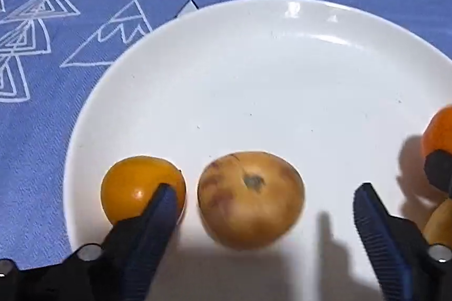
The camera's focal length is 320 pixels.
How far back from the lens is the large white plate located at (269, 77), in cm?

21.7 cm.

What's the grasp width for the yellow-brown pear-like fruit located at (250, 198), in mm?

46 mm.

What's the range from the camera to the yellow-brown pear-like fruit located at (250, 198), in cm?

12.6 cm.

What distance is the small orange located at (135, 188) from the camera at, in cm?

12.2 cm.

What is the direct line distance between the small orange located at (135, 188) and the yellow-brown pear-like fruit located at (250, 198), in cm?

4.7 cm.

